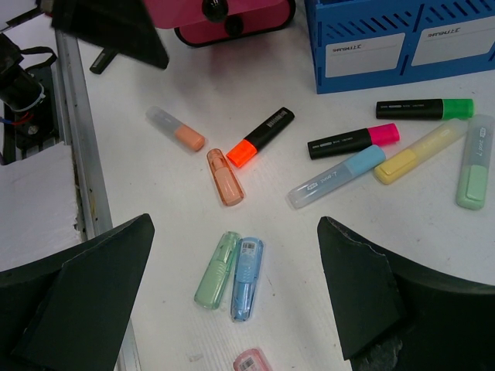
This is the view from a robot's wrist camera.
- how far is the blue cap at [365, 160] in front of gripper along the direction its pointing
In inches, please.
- 6.4 inches
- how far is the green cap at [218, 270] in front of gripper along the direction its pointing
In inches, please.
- 2.2 inches
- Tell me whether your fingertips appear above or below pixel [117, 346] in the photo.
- above
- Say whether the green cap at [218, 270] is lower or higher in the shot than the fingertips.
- lower
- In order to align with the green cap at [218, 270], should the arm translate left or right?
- left
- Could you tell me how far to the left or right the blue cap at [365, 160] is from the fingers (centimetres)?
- right: 13.9 centimetres
